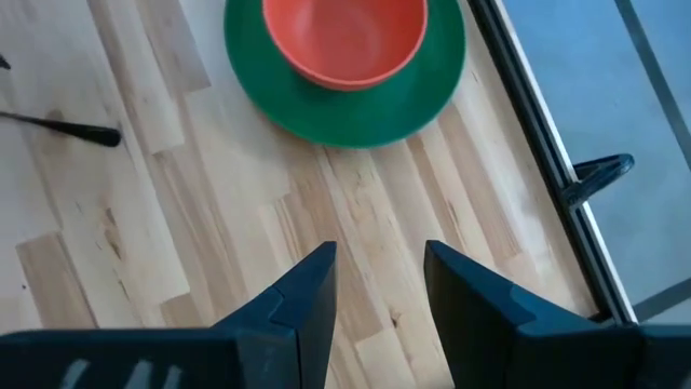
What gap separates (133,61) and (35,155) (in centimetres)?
13.7

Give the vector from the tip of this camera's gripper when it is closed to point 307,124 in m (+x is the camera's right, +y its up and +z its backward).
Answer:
(-0.058, 0.095, -0.268)

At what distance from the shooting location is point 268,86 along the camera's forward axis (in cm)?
37.6

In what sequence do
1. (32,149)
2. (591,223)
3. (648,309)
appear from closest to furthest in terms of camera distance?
1. (32,149)
2. (591,223)
3. (648,309)

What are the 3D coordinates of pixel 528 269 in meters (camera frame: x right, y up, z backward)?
(0.211, -0.087, -0.415)

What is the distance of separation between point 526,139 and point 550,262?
15.1cm

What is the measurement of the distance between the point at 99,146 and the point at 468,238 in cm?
41.4

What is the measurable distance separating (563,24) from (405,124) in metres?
1.689

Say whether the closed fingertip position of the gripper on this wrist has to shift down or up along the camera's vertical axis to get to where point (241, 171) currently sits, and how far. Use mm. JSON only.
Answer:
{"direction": "up", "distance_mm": 46}

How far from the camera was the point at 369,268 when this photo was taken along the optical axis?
0.391 m

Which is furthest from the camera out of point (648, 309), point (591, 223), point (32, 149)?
point (648, 309)

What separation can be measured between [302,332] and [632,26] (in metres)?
2.256

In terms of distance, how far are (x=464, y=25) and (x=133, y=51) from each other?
38.7 centimetres

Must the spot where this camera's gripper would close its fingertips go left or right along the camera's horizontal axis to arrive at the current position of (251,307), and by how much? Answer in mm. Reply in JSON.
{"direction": "left", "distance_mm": 29}

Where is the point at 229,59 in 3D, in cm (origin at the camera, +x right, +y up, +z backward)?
(-13.7, 15.2, -39.1)

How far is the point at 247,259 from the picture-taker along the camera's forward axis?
0.374 metres

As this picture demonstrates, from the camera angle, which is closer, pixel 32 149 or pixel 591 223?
pixel 32 149

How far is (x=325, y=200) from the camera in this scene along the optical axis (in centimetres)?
39.2

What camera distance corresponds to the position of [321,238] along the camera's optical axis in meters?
0.387

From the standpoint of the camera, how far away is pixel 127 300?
352mm

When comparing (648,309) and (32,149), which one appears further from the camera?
(648,309)

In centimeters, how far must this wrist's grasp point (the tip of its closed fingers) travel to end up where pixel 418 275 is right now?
30.4

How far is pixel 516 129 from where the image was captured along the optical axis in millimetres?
430

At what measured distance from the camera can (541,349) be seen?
2.04 inches

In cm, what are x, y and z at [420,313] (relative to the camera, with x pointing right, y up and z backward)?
(7.8, -13.2, -39.3)

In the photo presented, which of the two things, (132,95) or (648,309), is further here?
(648,309)

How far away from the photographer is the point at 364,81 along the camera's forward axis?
31.9 centimetres
